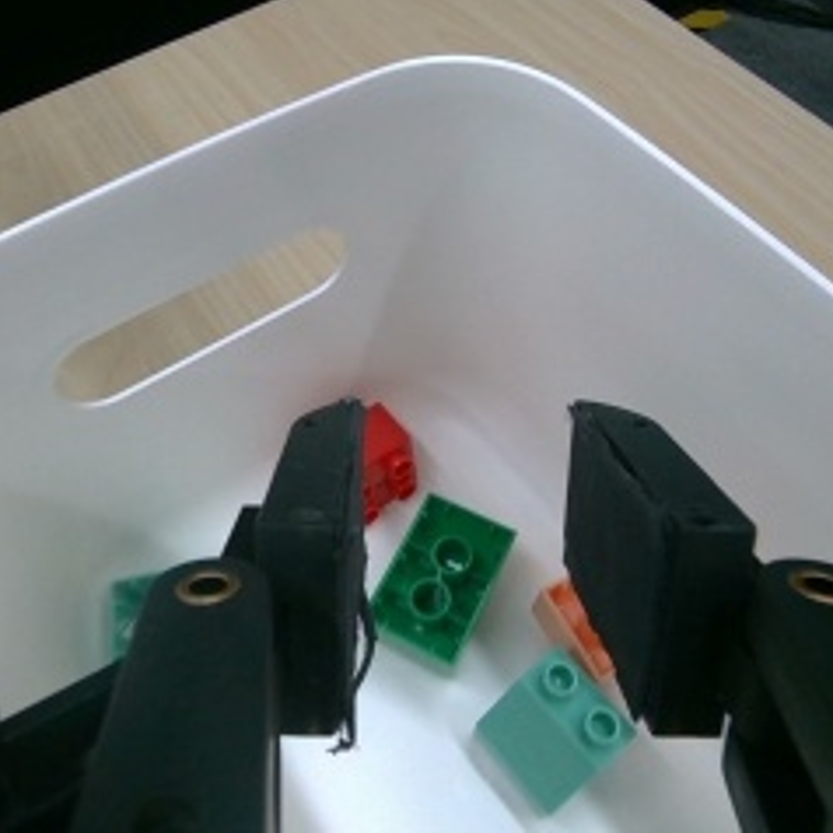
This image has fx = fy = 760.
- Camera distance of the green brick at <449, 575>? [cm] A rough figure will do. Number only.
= 24
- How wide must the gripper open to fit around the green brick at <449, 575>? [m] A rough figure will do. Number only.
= 0.03
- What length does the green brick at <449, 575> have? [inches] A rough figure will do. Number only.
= 2
